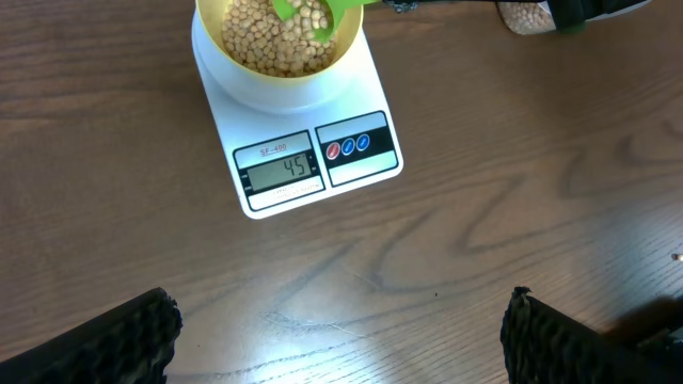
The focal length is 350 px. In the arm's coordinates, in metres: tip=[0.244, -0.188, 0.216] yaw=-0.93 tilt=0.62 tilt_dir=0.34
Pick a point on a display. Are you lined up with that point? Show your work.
Display: pixel (288, 169)
Where the gripper would land if lowered straight down: (289, 261)
Gap right in the picture ≈ -0.005 m
Gap up in the picture ≈ 0.081 m
Picture right, in the arm's axes = (cos(yaw), sin(yaw)) = (cos(-0.93), sin(-0.93)) = (0.598, -0.802)
Picture up, in the arm's axes = (-sin(yaw), cos(yaw)) = (0.802, 0.598)
Move = gap right × picture right + gap up × picture up = -0.005 × (0.598, -0.802) + 0.081 × (0.802, 0.598) = (0.062, 0.052) m
Goal = tip + move = (0.244, -0.188) + (0.062, 0.052) = (0.306, -0.136) m
Length of the move = √(0.062² + 0.052²) = 0.081 m
Lined up (within 0.02 m)? 0.081 ≥ 0.02, so no
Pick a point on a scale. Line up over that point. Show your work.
Scale: pixel (310, 154)
Where the gripper would land if lowered straight down: (289, 261)
Gap right in the picture ≈ 0.013 m
Gap up in the picture ≈ 0.095 m
Picture right, in the arm's axes = (cos(yaw), sin(yaw)) = (cos(-0.93), sin(-0.93)) = (0.598, -0.802)
Picture up, in the arm's axes = (-sin(yaw), cos(yaw)) = (0.802, 0.598)
Move = gap right × picture right + gap up × picture up = 0.013 × (0.598, -0.802) + 0.095 × (0.802, 0.598) = (0.084, 0.046) m
Goal = tip + move = (0.244, -0.188) + (0.084, 0.046) = (0.328, -0.142) m
Length of the move = √(0.084² + 0.046²) = 0.096 m
Lined up to begin with (within 0.02 m)? 0.096 ≥ 0.02, so no
